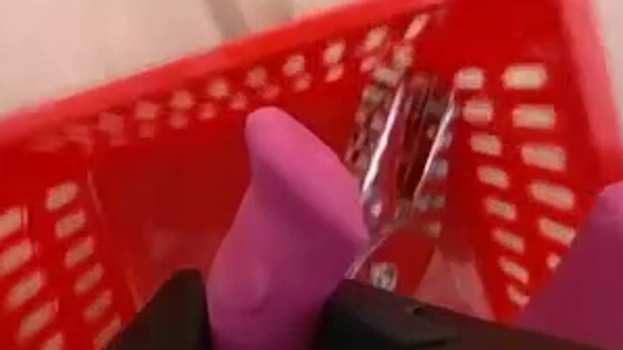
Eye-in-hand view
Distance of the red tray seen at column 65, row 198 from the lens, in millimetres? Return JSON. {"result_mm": 151}
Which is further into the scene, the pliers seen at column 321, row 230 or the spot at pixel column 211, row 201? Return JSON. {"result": "spot at pixel column 211, row 201"}
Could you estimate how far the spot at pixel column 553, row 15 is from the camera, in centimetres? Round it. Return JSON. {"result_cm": 11}
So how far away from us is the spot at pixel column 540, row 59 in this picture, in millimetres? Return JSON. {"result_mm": 116}
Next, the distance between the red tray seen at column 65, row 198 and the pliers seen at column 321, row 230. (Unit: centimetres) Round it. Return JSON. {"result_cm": 9}
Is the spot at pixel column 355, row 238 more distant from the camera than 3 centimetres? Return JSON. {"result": true}
